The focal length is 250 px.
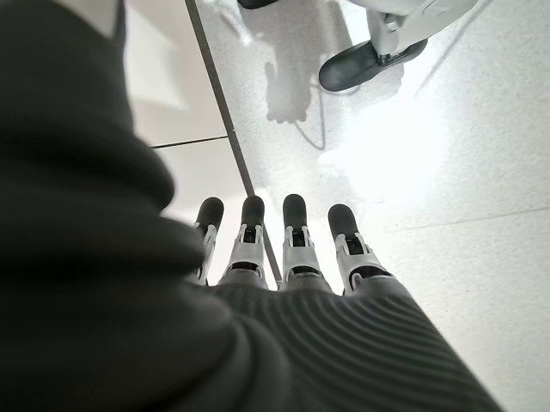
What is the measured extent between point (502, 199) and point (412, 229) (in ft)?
0.492

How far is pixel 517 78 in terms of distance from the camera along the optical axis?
393 mm

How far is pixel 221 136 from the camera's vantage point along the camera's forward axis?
45.6 centimetres

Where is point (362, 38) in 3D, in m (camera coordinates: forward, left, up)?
(0.441, -0.188, 0.293)

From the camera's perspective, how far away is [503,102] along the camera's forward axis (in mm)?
408

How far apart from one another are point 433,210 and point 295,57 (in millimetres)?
389

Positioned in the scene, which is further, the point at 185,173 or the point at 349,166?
the point at 349,166

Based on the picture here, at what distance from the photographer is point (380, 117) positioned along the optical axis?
0.466 meters

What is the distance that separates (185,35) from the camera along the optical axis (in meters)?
0.420

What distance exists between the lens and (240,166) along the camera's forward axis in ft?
1.658

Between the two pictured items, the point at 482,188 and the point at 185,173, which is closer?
the point at 185,173

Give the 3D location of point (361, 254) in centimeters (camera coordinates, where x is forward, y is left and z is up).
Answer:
(9.3, -3.9, -1.7)

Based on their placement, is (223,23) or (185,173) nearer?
(185,173)

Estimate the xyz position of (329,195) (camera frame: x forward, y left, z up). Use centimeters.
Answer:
(51.4, -15.4, 2.5)

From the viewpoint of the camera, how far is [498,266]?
18.71 inches

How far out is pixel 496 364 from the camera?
51.0 cm

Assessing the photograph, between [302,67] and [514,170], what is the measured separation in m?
0.410

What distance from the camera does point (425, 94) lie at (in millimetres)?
438

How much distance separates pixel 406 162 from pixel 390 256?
0.625ft

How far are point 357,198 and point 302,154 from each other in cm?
13.9

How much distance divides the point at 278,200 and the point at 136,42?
0.352 meters
